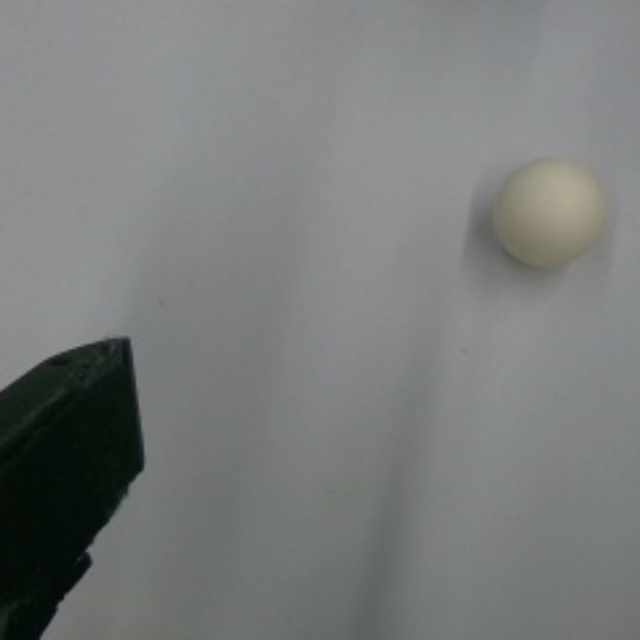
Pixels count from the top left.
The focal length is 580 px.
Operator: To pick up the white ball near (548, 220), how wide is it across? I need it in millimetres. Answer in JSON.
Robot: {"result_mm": 38}
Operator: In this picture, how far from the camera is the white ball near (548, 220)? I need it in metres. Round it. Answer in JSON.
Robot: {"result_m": 0.20}
